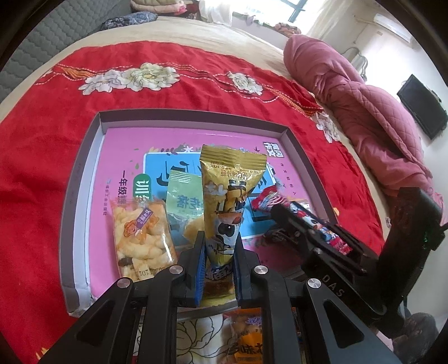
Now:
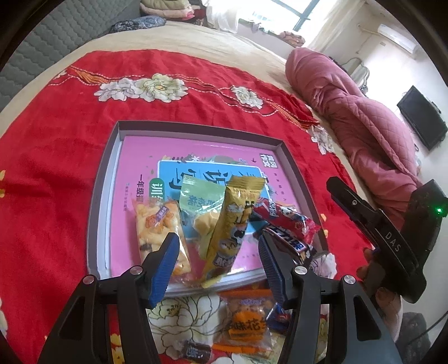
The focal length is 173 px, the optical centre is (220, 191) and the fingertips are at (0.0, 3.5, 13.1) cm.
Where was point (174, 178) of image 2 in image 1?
[162, 173]
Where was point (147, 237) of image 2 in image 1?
[126, 248]
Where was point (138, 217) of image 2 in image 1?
[115, 224]
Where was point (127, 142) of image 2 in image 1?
[110, 134]
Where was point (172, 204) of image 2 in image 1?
[158, 206]
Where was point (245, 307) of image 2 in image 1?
[253, 328]
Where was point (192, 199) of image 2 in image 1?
[182, 200]
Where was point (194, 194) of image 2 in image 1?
[185, 194]
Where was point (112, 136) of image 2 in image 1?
[92, 128]
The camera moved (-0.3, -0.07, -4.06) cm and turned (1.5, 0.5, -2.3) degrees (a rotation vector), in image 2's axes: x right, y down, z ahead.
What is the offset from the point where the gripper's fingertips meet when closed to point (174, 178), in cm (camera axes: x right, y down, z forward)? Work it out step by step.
Same point in image 1: (162, 173)
Lens distortion: small
Without the rotation = (162, 173) rotated by (-1.5, -0.5, 2.3) degrees = (161, 175)
Parallax in x = 161 − 174 = -13 px
Pixels from centre = 161 − 220 = -59 px
Depth = (focal length × move right − pixels from centre × move ahead) ÷ parallax = (173 × (-0.3) − (-59) × (-4.06)) ÷ (-13) = (-51.9 − 239.54) ÷ (-13) = -291.44 ÷ (-13) = 22.4 cm
Right of the camera ≈ -6.2 cm
Down from the camera ≈ -1.8 cm
From the fingertips = (right, down, depth) − fingertips = (-6.2, -1.8, 22.4) − (0.0, 3.5, 13.1) = (-6.2, -5.3, 9.3) cm
Would closing now pinch that exact spot? no
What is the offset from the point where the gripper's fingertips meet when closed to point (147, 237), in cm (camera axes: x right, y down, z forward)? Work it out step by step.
Same point in image 1: (126, 248)
Lens distortion: too large to triangulate
Depth by eye ≈ 14.8 cm
Right of the camera ≈ -6.8 cm
Down from the camera ≈ 4.3 cm
From the fingertips = (right, down, depth) − fingertips = (-6.8, 4.3, 14.8) − (0.0, 3.5, 13.1) = (-6.8, 0.8, 1.7) cm
Would closing now pinch that exact spot? no
